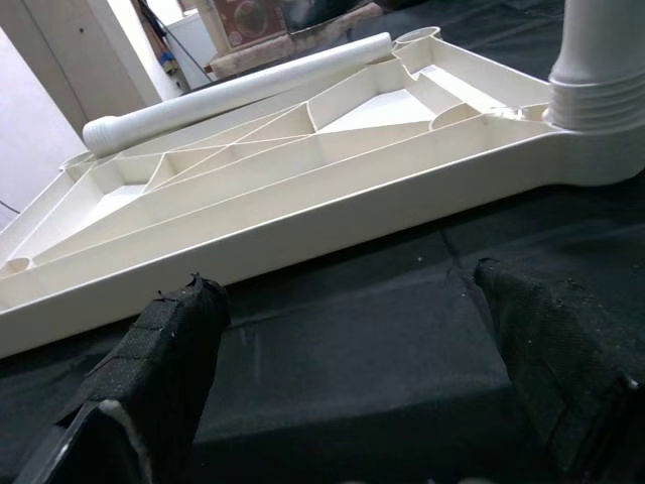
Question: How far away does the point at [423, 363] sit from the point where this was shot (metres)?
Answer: 0.154

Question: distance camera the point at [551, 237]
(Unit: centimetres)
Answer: 18.4

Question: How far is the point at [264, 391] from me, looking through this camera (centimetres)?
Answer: 16.6

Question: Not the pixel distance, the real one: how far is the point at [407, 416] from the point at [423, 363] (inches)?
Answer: 0.8

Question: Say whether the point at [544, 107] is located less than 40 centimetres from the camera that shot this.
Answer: Yes

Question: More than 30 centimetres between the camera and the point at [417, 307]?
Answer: No

